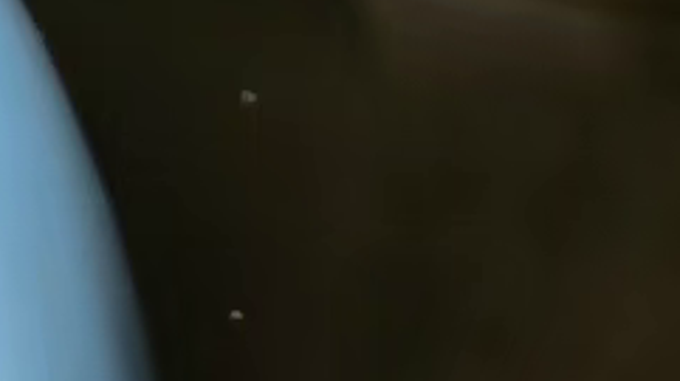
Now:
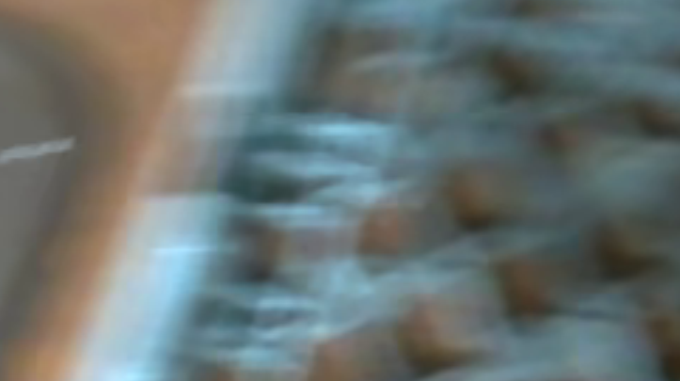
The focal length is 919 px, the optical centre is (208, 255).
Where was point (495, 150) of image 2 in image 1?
out of view
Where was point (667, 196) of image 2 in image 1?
out of view
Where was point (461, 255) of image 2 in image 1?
out of view
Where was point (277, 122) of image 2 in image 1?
out of view
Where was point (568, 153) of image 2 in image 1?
out of view
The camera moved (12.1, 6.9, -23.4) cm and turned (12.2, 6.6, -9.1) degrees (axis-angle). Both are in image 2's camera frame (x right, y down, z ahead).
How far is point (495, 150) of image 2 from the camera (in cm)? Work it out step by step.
Same point in image 1: out of view, so can't triangulate
Depth by eye ~ 32.6 cm
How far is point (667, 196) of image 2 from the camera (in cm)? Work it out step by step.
Same point in image 1: out of view, so can't triangulate
Depth by eye ~ 31.8 cm
